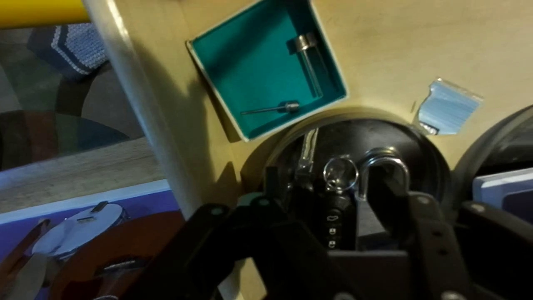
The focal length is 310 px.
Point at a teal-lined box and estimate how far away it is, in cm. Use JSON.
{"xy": [250, 74], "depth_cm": 18.7}
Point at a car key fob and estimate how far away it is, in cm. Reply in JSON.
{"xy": [333, 221], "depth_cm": 20.3}
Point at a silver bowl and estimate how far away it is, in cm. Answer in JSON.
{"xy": [353, 133], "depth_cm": 19.7}
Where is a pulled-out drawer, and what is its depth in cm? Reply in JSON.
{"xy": [399, 49], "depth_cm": 17.7}
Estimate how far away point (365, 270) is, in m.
0.090
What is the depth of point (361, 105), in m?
0.194
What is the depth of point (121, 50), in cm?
12.1
